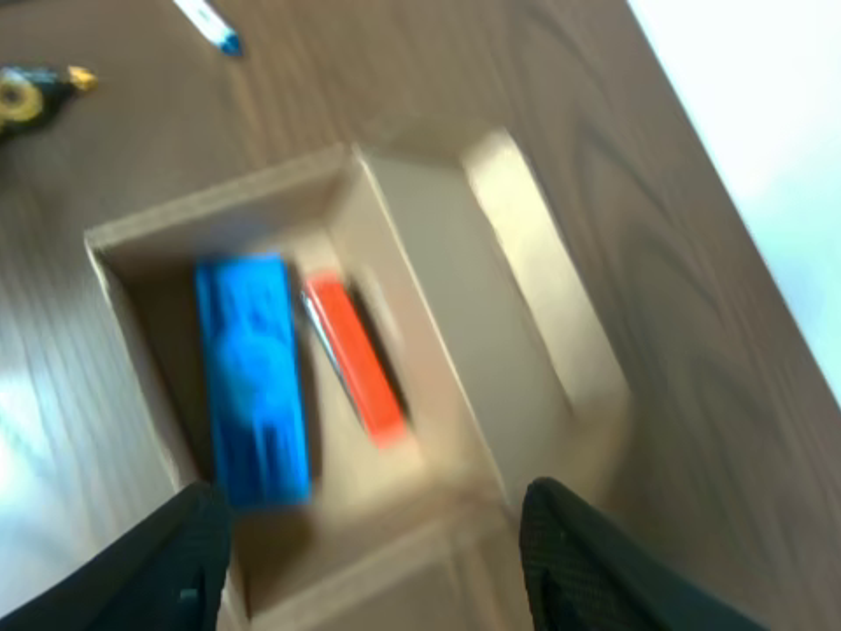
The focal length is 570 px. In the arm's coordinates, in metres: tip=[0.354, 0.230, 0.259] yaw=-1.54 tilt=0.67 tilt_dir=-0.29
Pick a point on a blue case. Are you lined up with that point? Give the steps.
Blue case: at (260, 446)
Where the gripper would land if lowered straight down: (270, 455)
Gap right in the picture ≈ -0.007 m
Gap up in the picture ≈ 0.005 m
Picture right, in the arm's axes = (cos(yaw), sin(yaw)) = (cos(-1.54), sin(-1.54)) = (0.031, -1.000)
Picture up, in the arm's axes = (-sin(yaw), cos(yaw)) = (1.000, 0.031)
Move = gap right × picture right + gap up × picture up = -0.007 × (0.031, -1.000) + 0.005 × (1.000, 0.031) = (0.005, 0.007) m
Target = tip + move = (0.354, 0.230) + (0.005, 0.007) = (0.359, 0.237) m
Length of the move = √(0.005² + 0.007²) = 0.009 m
Lined up (within 0.02 m)? 0.009 < 0.02, so yes
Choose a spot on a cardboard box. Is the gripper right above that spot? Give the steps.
Cardboard box: at (410, 211)
Where the gripper would land if lowered straight down: (270, 455)
Gap right in the picture ≈ 0.064 m
Gap up in the picture ≈ 0.130 m
Picture right, in the arm's axes = (cos(yaw), sin(yaw)) = (cos(-1.54), sin(-1.54)) = (0.031, -1.000)
Picture up, in the arm's axes = (-sin(yaw), cos(yaw)) = (1.000, 0.031)
Move = gap right × picture right + gap up × picture up = 0.064 × (0.031, -1.000) + 0.130 × (1.000, 0.031) = (0.132, -0.060) m
Target = tip + move = (0.354, 0.230) + (0.132, -0.060) = (0.486, 0.170) m
Length of the move = √(0.132² + (-0.060)²) = 0.145 m
Lined up (within 0.02 m)? 0.145 ≥ 0.02, so no
